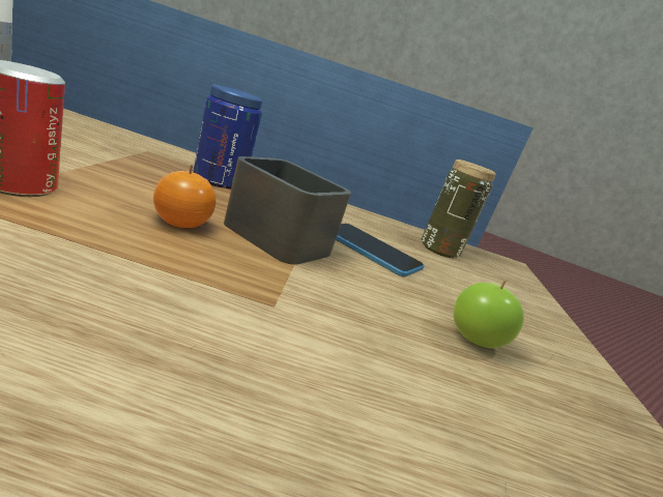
From where the camera sits, does the point at column 231, row 93 lie nearer than the can located at column 30, row 129?
No.
What depth would a depth sensor at the camera report for the jar located at column 457, row 208?
About 65.1 cm.
Give me the depth of the bin located at column 285, row 209.
About 46.3 cm.
how about the point at column 265, row 242, is it farther than 20 cm from the camera
Yes.
How far are the can located at column 30, row 129 and the jar located at column 457, row 208 from each other?
That's roughly 54.7 cm.
Guess how far the point at column 306, row 419 is from the lens.
Maybe 27.3 cm.
What's the distance to the point at column 408, row 145 from the camera position?
108.0 cm.
The point at column 183, row 227 nearer to the lens than the point at column 534, row 319?
Yes.
